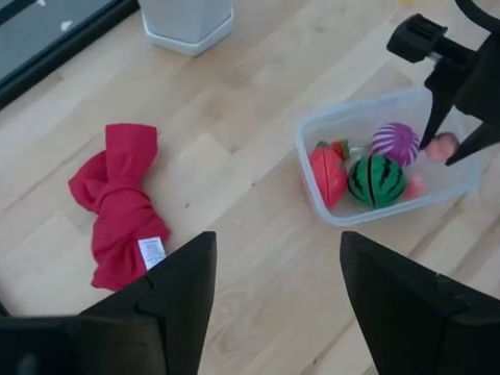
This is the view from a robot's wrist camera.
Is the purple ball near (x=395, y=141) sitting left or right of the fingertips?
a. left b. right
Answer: b.
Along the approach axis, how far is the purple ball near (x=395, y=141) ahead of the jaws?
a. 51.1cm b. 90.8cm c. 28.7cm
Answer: c.
